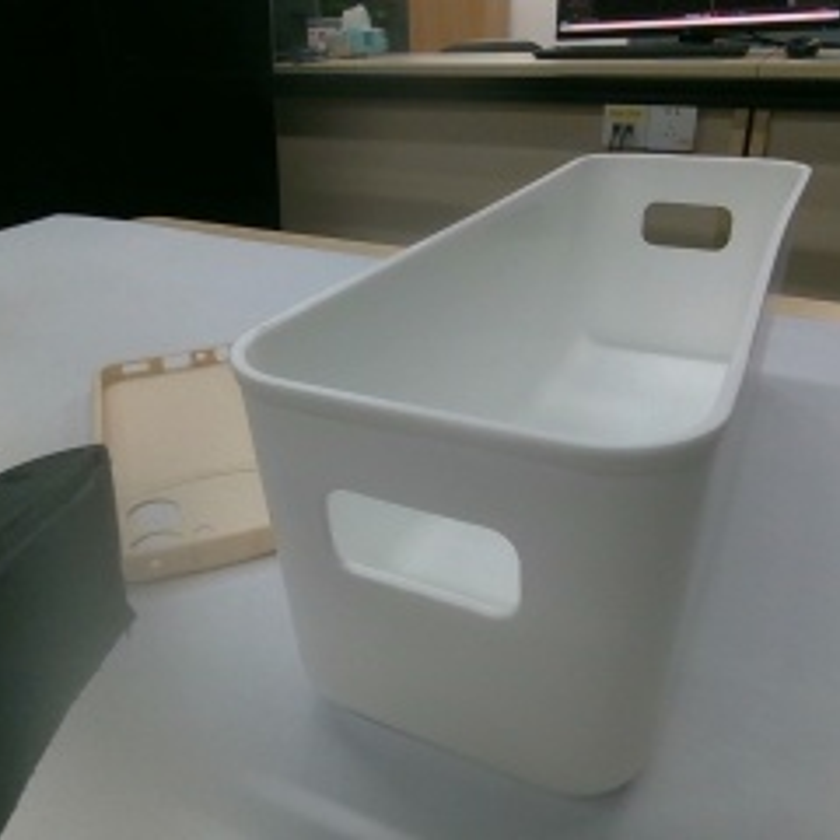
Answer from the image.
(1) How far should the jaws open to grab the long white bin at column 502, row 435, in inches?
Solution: That'd be about 3.7 inches.
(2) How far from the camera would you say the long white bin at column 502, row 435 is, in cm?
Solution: The long white bin at column 502, row 435 sits about 12.3 centimetres away.
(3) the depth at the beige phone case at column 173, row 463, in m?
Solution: The beige phone case at column 173, row 463 sits about 0.303 metres away.
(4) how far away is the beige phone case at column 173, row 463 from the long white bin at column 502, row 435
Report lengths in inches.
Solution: Roughly 8.3 inches.
